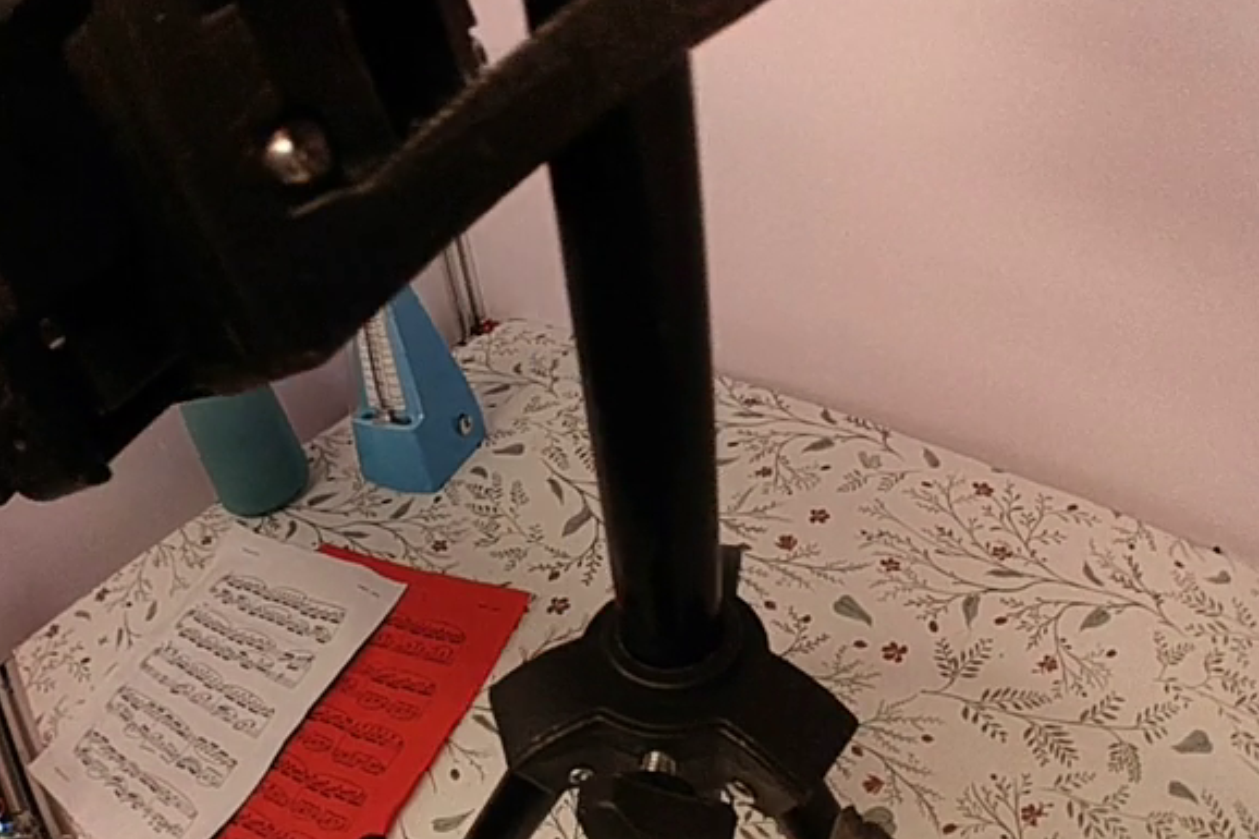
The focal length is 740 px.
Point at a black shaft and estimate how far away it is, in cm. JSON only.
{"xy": [628, 188], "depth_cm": 7.9}
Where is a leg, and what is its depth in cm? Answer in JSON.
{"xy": [515, 809], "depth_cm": 14.5}
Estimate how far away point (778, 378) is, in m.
0.709
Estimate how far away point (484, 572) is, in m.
0.566
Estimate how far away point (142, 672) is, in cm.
50.9
